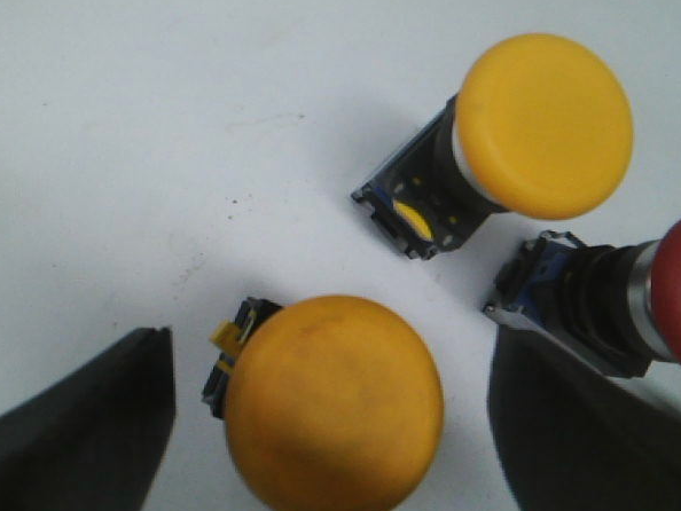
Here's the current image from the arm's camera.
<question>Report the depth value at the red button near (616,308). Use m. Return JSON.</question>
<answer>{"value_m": 0.134}</answer>
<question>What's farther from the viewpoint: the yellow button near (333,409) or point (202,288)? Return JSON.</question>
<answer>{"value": "point (202,288)"}</answer>
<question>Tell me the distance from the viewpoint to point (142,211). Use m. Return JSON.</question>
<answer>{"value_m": 0.162}</answer>
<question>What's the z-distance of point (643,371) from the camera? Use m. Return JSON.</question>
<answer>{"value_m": 0.157}</answer>
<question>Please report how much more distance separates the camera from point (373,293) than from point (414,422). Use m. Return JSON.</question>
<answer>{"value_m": 0.080}</answer>
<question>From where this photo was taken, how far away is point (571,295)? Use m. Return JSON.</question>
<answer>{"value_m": 0.151}</answer>
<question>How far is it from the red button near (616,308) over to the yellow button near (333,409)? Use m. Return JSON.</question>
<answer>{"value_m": 0.078}</answer>
